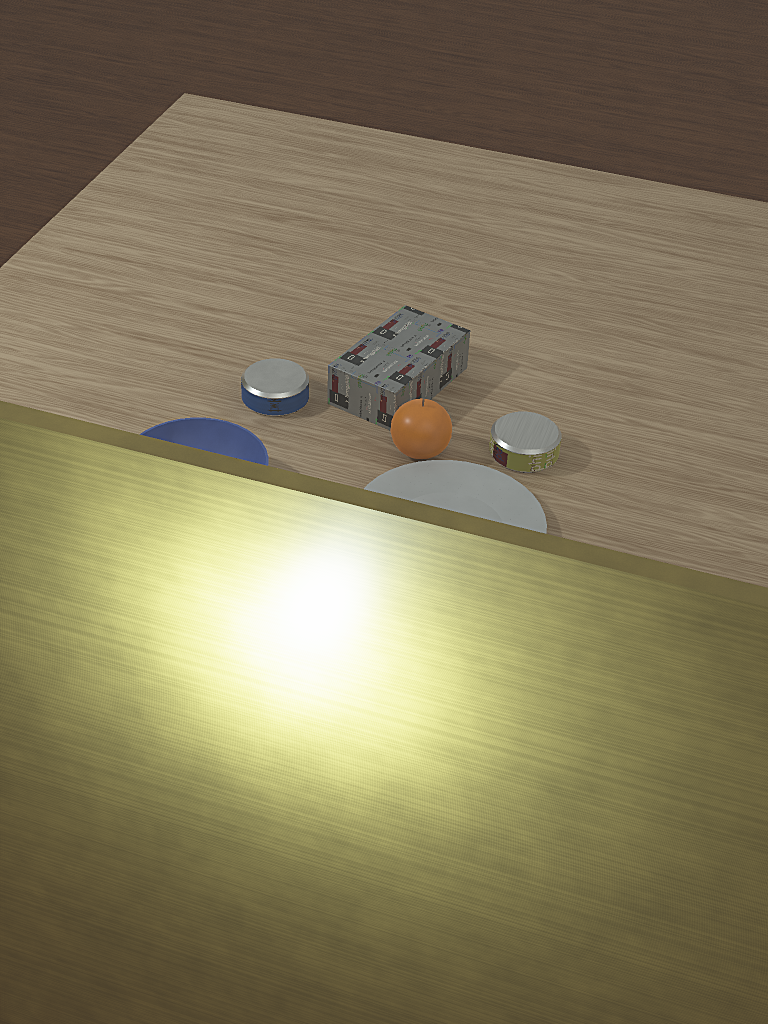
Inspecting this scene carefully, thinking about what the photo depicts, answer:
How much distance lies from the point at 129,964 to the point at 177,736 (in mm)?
387

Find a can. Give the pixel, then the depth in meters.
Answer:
[525, 442], 1.850 meters

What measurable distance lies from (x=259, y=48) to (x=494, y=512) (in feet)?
9.744

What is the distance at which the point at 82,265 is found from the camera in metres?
2.190

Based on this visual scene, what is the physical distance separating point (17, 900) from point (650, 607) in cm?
84.2

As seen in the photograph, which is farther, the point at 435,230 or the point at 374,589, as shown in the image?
the point at 435,230

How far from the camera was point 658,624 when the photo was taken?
110.2cm

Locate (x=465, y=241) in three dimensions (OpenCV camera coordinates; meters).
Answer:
(0.120, -0.397, 2.282)

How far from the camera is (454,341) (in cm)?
196.7

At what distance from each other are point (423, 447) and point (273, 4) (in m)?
3.200

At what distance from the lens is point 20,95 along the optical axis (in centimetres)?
412.2

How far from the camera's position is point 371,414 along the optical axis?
1920 mm

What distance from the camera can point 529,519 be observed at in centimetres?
177.5

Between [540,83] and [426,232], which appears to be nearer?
[426,232]

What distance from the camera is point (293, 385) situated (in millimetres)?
1923

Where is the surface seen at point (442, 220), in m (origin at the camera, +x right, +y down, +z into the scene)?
(0.088, -0.437, 2.328)

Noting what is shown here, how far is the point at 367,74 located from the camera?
14.127ft

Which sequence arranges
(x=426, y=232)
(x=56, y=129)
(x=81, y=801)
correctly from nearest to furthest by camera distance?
(x=81, y=801)
(x=426, y=232)
(x=56, y=129)
